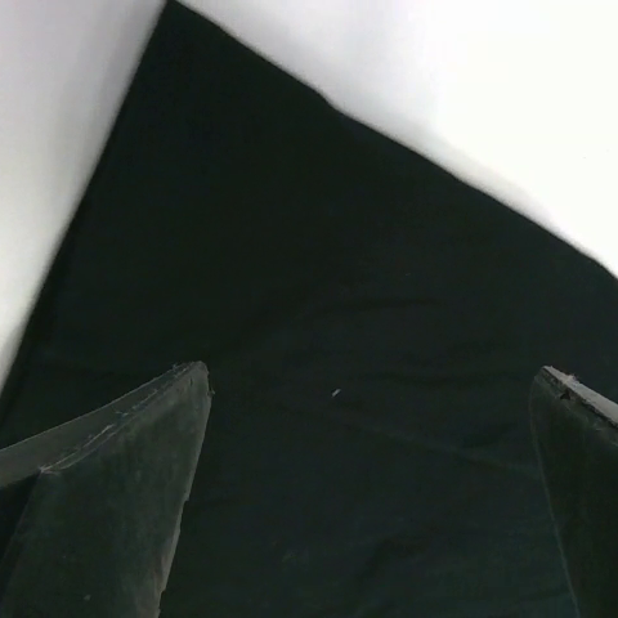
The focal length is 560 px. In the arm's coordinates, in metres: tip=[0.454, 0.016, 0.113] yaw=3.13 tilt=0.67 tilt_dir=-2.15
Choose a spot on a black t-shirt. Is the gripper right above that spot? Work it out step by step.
Black t-shirt: pixel (349, 285)
Going straight down, the gripper lands at: (274, 289)
Error right in the image ≈ 0.033 m
Error up in the image ≈ -0.002 m
Image right, in the arm's axes = (cos(yaw), sin(yaw)) = (cos(3.13), sin(3.13)) = (-1.000, 0.012)
Image up, in the arm's axes = (-sin(yaw), cos(yaw)) = (-0.012, -1.000)
Move = error right * image right + error up * image up = 0.033 * (-1.000, 0.012) + (-0.002) * (-0.012, -1.000) = (-0.033, 0.002) m
Target = tip + move = (0.454, 0.016) + (-0.033, 0.002) = (0.421, 0.018) m
Distance to move = sqrt((-0.033)^2 + 0.002^2) = 0.033 m
Lined up (within 0.02 m)? 0.033 >= 0.02, so no
